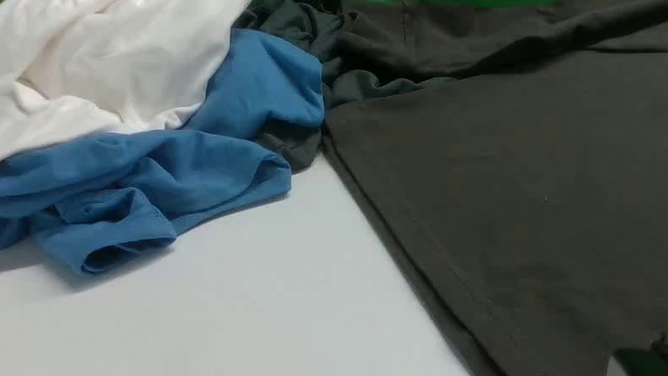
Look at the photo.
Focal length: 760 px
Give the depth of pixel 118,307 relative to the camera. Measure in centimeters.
The estimated depth of pixel 118,307 from the camera is 40.7 cm.
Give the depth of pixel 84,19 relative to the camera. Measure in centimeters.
The estimated depth of pixel 84,19 from the camera is 50.7 cm.
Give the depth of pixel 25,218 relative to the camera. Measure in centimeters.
The estimated depth of pixel 25,218 from the camera is 46.9 cm.
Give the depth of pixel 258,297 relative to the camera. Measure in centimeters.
The estimated depth of pixel 258,297 from the camera is 39.6 cm.
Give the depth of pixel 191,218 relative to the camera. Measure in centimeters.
The estimated depth of pixel 191,218 from the camera is 46.1 cm.
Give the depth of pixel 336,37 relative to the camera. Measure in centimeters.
The estimated depth of pixel 336,37 from the camera is 59.1 cm.
